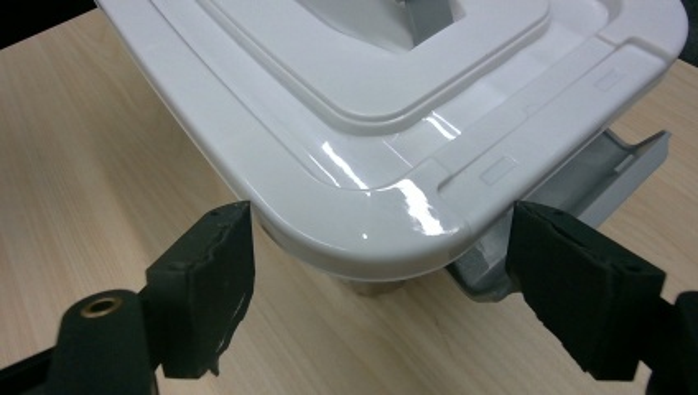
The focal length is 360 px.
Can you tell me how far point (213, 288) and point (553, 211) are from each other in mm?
76

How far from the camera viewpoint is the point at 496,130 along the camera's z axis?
106mm

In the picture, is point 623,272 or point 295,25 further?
point 295,25

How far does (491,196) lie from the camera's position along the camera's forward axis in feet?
0.313

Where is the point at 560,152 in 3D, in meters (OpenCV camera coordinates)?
(0.061, -0.013, 0.103)

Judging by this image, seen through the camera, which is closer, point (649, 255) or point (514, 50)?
point (514, 50)

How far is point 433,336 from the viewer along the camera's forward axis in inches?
7.91

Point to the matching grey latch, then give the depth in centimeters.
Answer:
[578,185], 12.2 centimeters

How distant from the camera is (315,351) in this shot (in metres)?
0.200

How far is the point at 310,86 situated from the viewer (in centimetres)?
11.5

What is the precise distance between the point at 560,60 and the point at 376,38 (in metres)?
0.064

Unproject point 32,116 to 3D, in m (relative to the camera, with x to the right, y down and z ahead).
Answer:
(-0.271, -0.070, 0.304)

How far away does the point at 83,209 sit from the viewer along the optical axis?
0.255 metres

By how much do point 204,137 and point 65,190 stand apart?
231 millimetres

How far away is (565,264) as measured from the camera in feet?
0.237

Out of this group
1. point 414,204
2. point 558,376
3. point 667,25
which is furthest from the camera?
point 558,376

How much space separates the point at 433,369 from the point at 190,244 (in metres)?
0.167

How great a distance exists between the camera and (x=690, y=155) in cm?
24.8
